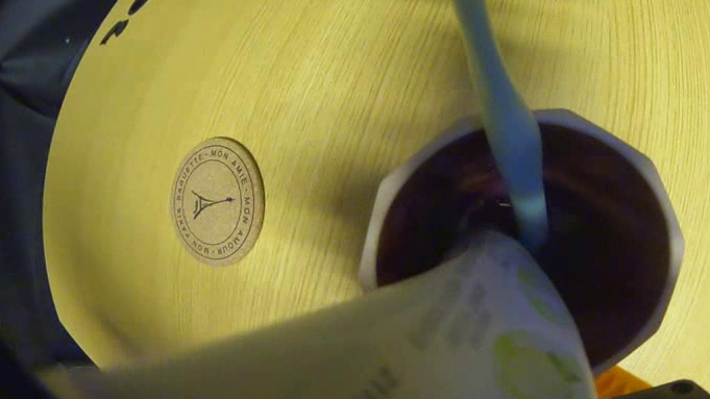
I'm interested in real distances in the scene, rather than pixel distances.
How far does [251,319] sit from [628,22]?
0.35 m

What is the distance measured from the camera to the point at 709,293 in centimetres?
11.1

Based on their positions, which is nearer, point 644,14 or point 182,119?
point 644,14

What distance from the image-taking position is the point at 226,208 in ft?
0.74

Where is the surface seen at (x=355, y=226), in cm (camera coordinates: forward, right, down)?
(19.2, 0.0, 1.8)

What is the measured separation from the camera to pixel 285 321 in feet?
0.67

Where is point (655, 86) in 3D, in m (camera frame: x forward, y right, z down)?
(0.129, 0.176, -0.077)

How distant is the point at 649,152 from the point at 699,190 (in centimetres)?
4.7

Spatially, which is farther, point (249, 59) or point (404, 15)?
point (249, 59)

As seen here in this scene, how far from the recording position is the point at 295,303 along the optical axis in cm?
20.5

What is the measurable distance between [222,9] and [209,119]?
0.418ft

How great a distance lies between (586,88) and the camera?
14.7 cm

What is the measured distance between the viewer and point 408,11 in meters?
0.19

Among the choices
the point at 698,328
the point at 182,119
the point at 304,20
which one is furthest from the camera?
the point at 182,119

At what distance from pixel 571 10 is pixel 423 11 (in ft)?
0.33

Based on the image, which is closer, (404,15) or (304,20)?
(404,15)

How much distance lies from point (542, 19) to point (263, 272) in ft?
0.85

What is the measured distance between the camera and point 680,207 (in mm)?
124

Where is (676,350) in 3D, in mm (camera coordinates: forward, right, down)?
(117, 188, 122)

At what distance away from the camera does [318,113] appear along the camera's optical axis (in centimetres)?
20.3

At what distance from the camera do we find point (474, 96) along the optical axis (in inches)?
6.70

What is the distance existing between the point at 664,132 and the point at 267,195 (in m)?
0.25

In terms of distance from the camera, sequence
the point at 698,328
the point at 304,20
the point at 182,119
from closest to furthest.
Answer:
the point at 698,328 → the point at 304,20 → the point at 182,119
